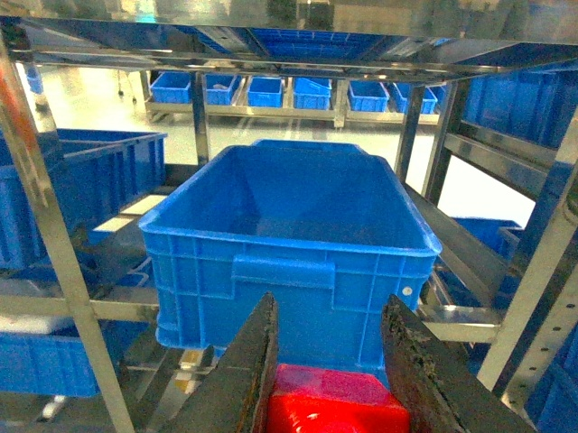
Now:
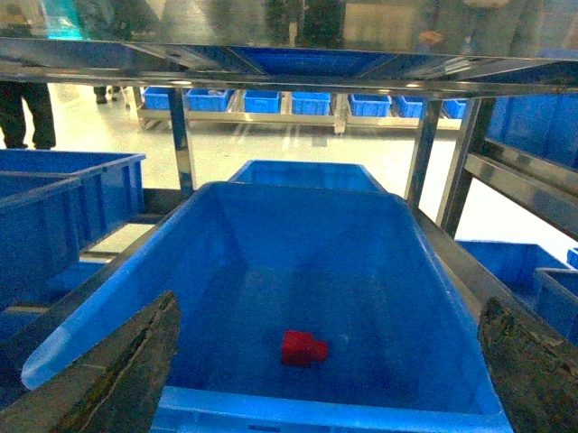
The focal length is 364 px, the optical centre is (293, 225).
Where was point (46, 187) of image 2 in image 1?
[97, 149]
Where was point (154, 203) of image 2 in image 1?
[173, 178]
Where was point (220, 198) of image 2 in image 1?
[239, 158]
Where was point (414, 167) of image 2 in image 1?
[402, 146]
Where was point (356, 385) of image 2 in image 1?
hidden
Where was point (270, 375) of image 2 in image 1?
hidden
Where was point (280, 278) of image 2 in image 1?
[287, 225]
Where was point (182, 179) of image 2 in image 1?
[198, 158]
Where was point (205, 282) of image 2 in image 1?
[227, 224]
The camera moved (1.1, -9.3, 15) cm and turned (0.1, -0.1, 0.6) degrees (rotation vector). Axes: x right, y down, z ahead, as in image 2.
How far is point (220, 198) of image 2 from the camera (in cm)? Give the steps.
Match in image 1: (239, 158)
Lens distortion: small
Corrected for the turn = (239, 158) rotated by (-0.1, 0.1, -0.6) degrees = (239, 159)
Shift in y = 159 - 198 = -39 px
Pixels from centre = 159 - 225 = -66 px
Depth = (focal length × move down - pixels from centre × move ahead) / shift = (364 × (-9.3) - (-66) × 15) / (-39) = (-3385.2 - (-990)) / (-39) = -2395.2 / (-39) = 61.4 cm
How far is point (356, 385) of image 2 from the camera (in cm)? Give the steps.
Match in image 1: hidden, so can't triangulate
Estimated depth ≈ 44.2 cm
